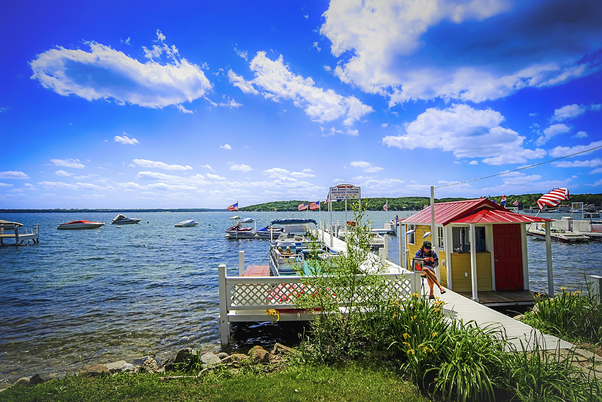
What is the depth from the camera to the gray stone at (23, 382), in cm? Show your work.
Opposite edges: (14, 383), (30, 383)
Actual size parallel to the image plane ≈ 31.9 cm
Size in pixels = 30 − 14 = 16 px
Focal length ≈ 290 px
Distance = focal length × actual size ÷ size in pixels = 290 × 31.9 ÷ 16 = 578.2 cm
